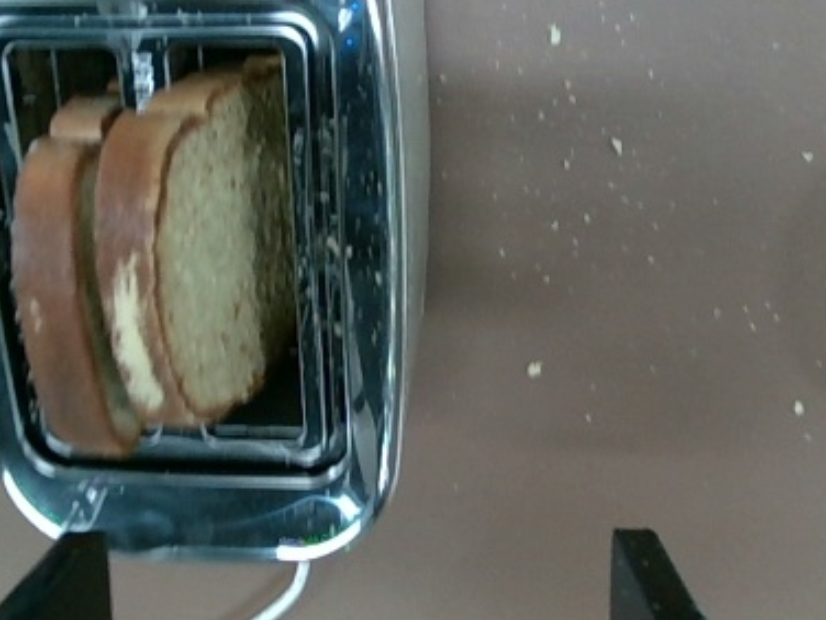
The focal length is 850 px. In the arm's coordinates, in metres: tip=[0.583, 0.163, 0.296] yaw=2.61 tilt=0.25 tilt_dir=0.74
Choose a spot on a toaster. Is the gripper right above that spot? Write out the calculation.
Toaster: pixel (381, 172)
Spot straight below the gripper: (415, 276)
Error right in the picture ≈ -0.009 m
Error up in the picture ≈ 0.041 m
Picture right, in the arm's axes = (cos(yaw), sin(yaw)) = (cos(2.61), sin(2.61)) = (-0.862, 0.507)
Picture up, in the arm's axes = (-sin(yaw), cos(yaw)) = (-0.507, -0.862)
Move = error right * picture right + error up * picture up = -0.009 * (-0.862, 0.507) + 0.041 * (-0.507, -0.862) = (-0.013, -0.040) m
New position = tip + move = (0.583, 0.163) + (-0.013, -0.040) = (0.570, 0.123) m
Distance to move = sqrt((-0.013)^2 + (-0.040)^2) = 0.042 m
Lined up (within 0.02 m)? 0.042 >= 0.02, so no
